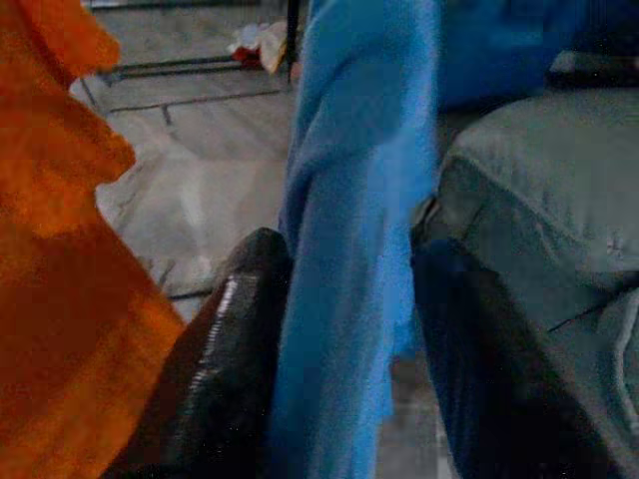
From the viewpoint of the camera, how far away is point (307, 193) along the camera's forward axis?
0.07 meters

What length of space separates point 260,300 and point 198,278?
2.757ft

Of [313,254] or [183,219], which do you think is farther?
[183,219]

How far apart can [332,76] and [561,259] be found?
0.33 metres

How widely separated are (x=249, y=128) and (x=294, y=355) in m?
1.13

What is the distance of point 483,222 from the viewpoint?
424 mm

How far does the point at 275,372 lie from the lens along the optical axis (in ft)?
0.20

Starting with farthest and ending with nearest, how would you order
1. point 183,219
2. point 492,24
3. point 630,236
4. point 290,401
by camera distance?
point 183,219 > point 492,24 > point 630,236 > point 290,401

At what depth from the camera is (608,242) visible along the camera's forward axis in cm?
29.9

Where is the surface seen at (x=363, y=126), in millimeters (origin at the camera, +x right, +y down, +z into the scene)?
(7, -18, 68)

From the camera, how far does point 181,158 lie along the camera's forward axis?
105.0cm

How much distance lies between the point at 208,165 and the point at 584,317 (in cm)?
91.5

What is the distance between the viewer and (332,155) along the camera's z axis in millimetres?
67

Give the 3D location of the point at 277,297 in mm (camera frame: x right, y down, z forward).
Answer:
(-7, 11, 70)

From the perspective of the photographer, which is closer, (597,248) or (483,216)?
(597,248)

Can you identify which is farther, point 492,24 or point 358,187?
point 492,24

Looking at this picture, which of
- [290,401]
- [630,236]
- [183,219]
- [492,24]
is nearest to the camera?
[290,401]

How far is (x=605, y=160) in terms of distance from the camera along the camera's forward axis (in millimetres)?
334

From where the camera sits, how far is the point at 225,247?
91.3cm

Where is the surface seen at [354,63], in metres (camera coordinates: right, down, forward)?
(0.007, -0.031, 0.074)

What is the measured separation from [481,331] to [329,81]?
52 millimetres

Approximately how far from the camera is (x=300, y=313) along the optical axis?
60 millimetres
